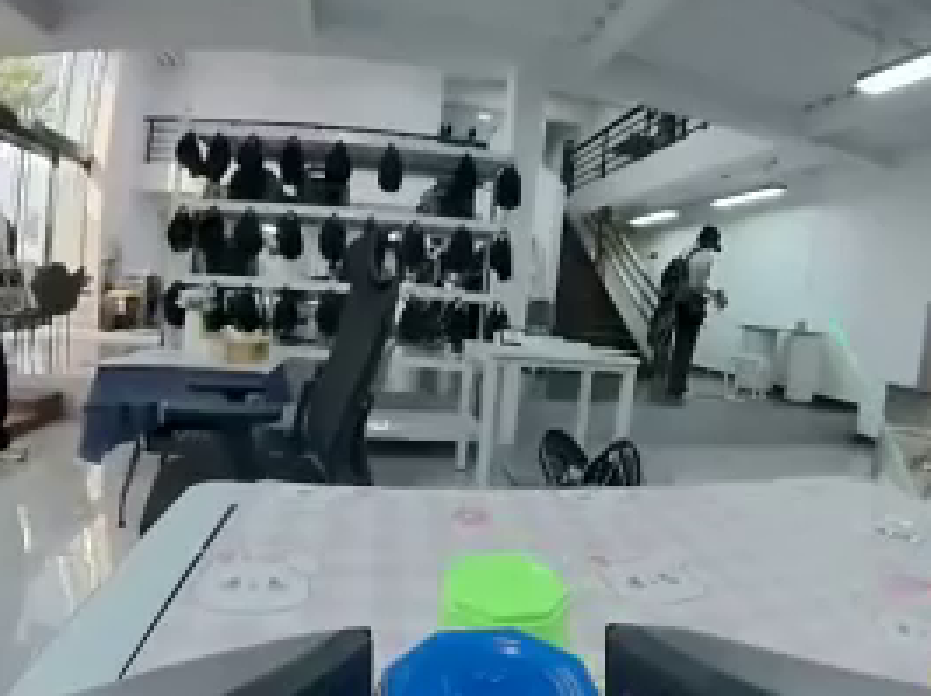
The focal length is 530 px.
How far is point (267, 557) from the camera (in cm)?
33.5
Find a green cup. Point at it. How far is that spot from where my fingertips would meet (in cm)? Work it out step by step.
Where the fingertips would meet: at (520, 622), depth ≈ 11.0 cm
Green cup: at (519, 596), depth ≈ 18.3 cm
Forward = object depth − fingertip depth = 18.3 − 11.0 = 7.3 cm
Right of the fingertips ≈ 0.5 cm
Down from the fingertips ≈ 2.5 cm
Distance = √(forward² + right² + down²) = √(7.3² + 0.5² + 2.5²) = 7.7 cm
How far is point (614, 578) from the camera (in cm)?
35.0
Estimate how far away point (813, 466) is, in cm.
367.2
